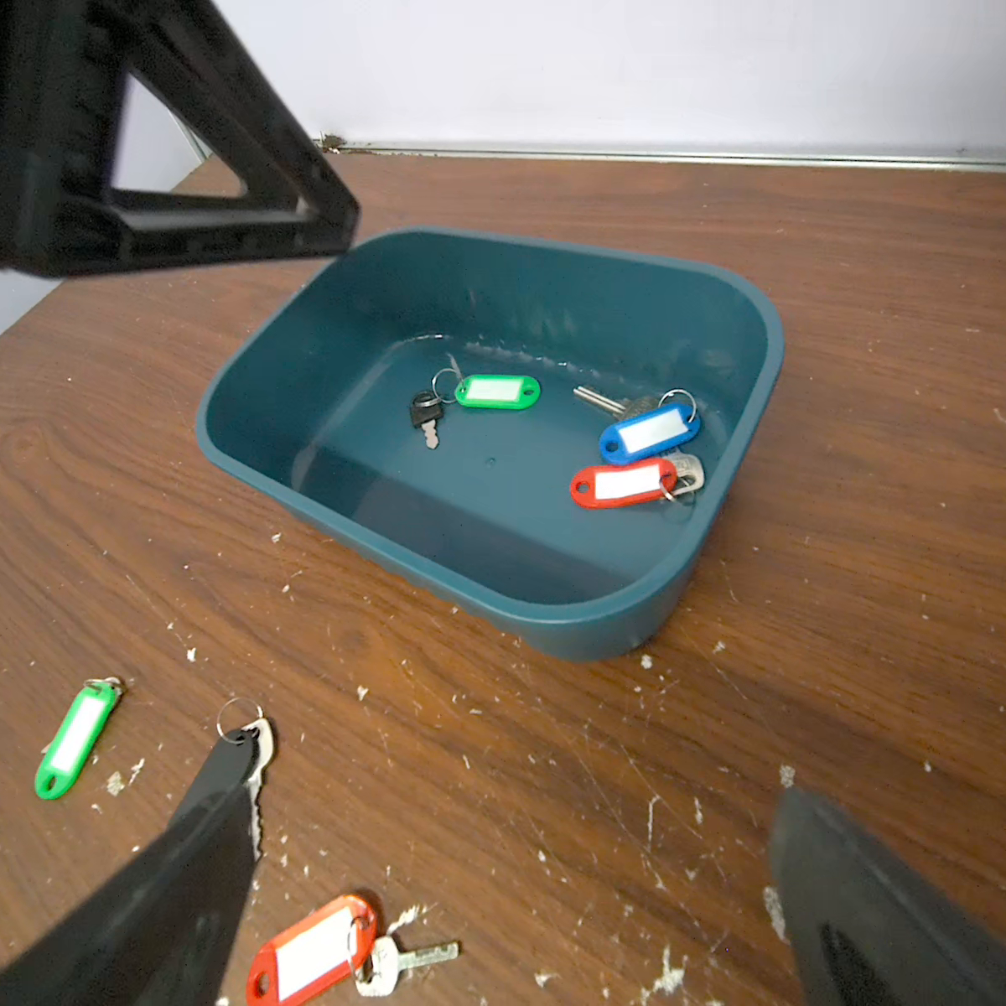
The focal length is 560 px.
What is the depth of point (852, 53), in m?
0.34
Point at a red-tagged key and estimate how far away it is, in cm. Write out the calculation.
Location: (606, 487)
Opposite edges: (570, 492), (677, 476)
Size in the image = sqrt((677 - 570)^2 + (492 - 476)^2) = 108 px
Physical size: about 4.9 cm
Depth = focal length * physical size / size in the image = 560 * 4.9 / 108 = 25.4 cm
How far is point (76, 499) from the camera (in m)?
0.39
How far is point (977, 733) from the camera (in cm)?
18.5
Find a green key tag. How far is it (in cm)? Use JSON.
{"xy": [97, 700], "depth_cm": 27.9}
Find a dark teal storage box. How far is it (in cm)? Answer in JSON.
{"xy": [466, 515], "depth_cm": 28.5}
